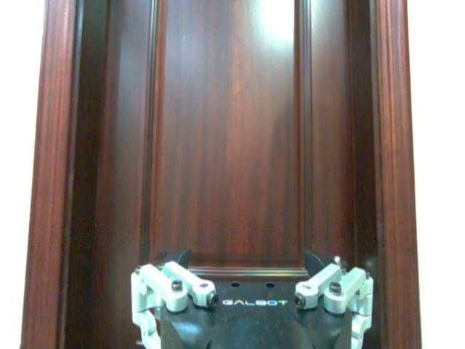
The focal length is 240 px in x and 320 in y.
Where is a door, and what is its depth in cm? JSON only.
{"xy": [225, 145], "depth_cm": 62.2}
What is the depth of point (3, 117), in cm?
53.5
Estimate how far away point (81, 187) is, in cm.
53.9
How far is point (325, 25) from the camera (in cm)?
65.2
